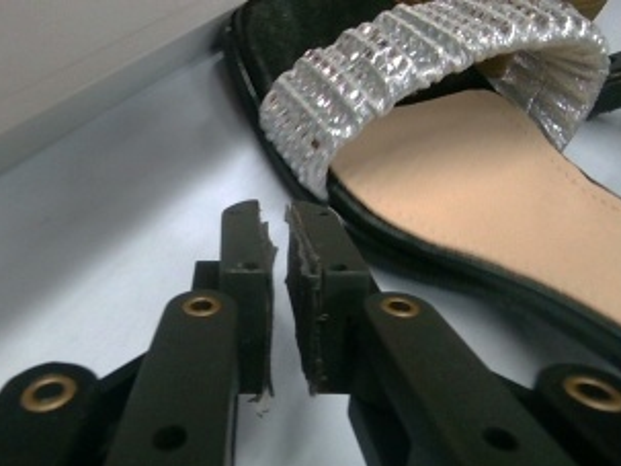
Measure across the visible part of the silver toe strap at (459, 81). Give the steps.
Actual size ≈ 9.9 cm
Edge pixels: (262, 122), (605, 51)
Apparent size = √((605 − 262)² + (122 − 51)²) = 350 px
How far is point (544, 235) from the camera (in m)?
0.119
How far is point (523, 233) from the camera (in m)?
0.119
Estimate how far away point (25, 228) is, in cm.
11.6
